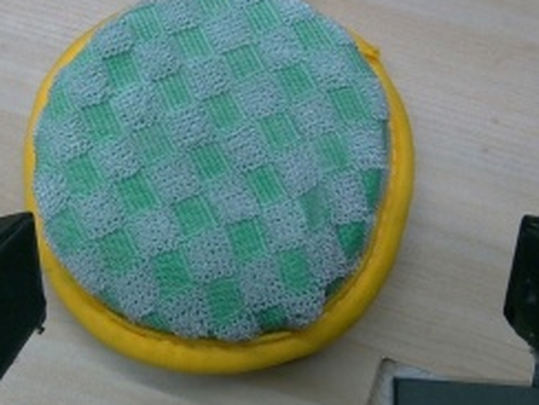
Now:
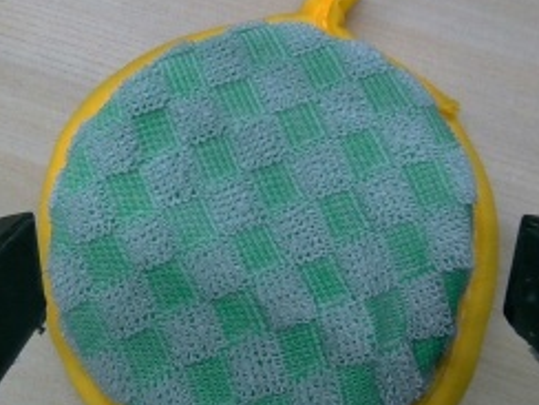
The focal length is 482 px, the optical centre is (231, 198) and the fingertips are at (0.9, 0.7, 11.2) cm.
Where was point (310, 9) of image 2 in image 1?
out of view
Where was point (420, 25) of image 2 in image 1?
out of view
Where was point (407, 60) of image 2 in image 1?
[341, 20]
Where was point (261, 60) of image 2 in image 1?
[211, 12]
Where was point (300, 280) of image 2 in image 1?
[245, 184]
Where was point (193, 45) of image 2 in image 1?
[153, 1]
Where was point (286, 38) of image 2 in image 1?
out of view
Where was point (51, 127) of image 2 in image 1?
[34, 83]
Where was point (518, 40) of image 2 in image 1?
[433, 2]
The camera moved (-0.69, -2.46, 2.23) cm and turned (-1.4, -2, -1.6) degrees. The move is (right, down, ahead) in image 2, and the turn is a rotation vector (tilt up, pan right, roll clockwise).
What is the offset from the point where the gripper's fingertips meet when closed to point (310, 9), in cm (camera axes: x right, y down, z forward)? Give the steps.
Match in image 1: out of view, so can't triangulate
Estimated depth ≈ 13.8 cm
Right of the camera = (x − centre x) × depth ÷ focal length = (310 − 231) × 13.8 ÷ 482 = 2.3 cm
Down from the camera = (y − centre y) × depth ÷ focal length = (9 − 198) × 13.8 ÷ 482 = -5.4 cm
Offset = (right, down, depth) − fingertips = (2.3, -5.4, 13.8) − (0.9, 0.7, 11.2) = (1.4, -6.1, 2.6) cm
Between the fingers? no
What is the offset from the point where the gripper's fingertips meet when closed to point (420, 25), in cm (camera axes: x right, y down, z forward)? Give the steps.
Match in image 1: out of view, so can't triangulate
Estimated depth ≈ 15.2 cm
Right of the camera = (x − centre x) × depth ÷ focal length = (420 − 231) × 15.2 ÷ 482 = 6.0 cm
Down from the camera = (y − centre y) × depth ÷ focal length = (25 − 198) × 15.2 ÷ 482 = -5.5 cm
Offset = (right, down, depth) − fingertips = (6.0, -5.5, 15.2) − (0.9, 0.7, 11.2) = (5.1, -6.2, 4.0) cm
Between the fingers? no
